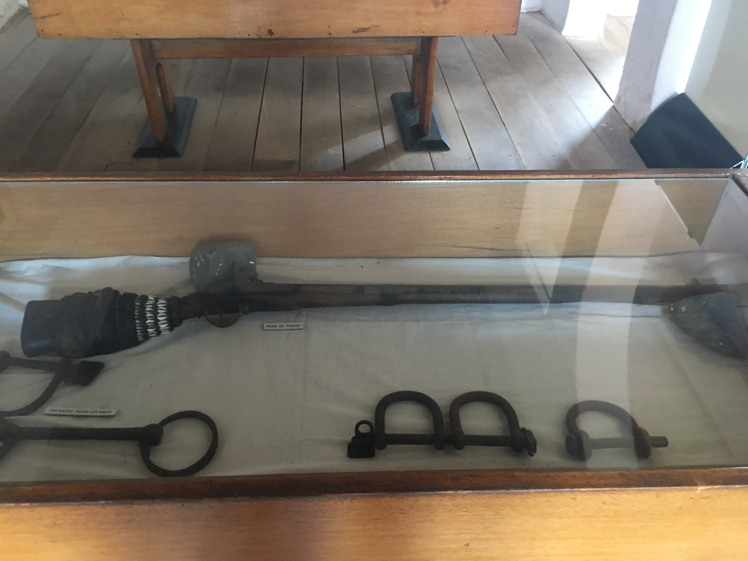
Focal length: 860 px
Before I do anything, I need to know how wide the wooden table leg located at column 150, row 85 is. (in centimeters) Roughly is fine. 9 cm
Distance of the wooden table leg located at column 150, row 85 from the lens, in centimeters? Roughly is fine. 319 cm
